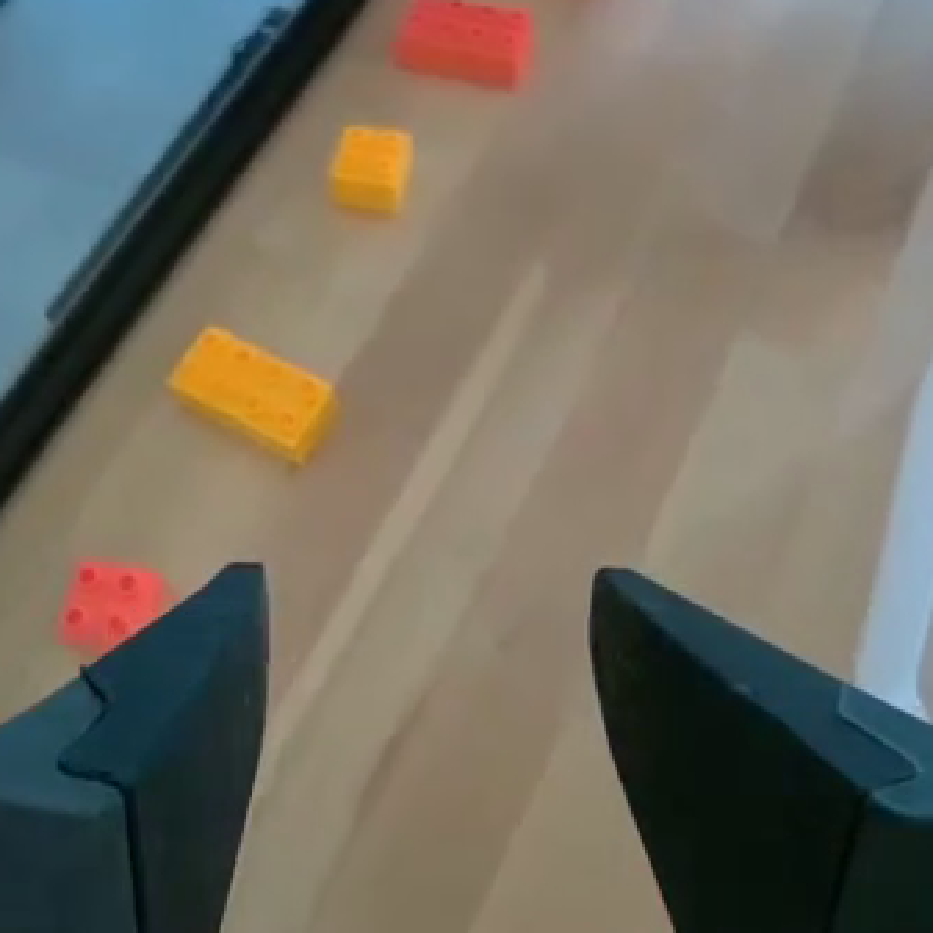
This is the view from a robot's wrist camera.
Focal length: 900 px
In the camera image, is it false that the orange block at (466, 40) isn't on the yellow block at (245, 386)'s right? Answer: yes
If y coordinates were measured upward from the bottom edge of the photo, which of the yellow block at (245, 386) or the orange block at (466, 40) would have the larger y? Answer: the orange block
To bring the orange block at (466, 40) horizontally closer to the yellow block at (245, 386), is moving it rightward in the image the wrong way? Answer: yes
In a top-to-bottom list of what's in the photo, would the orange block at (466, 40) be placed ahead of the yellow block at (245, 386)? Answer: yes
